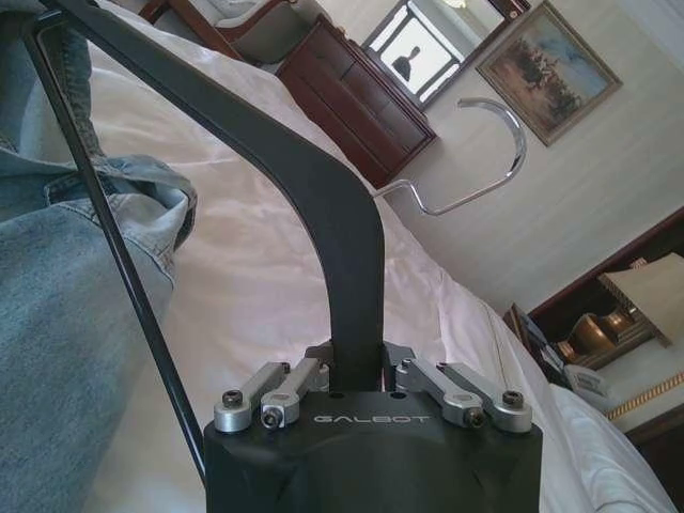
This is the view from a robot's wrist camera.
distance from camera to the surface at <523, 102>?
approximately 316 centimeters

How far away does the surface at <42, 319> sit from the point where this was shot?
approximately 26 centimeters

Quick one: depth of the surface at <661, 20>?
approximately 282 centimeters

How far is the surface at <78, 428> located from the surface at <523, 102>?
approximately 355 centimeters

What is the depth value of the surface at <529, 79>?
approximately 310 centimeters

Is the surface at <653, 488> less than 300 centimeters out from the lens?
yes

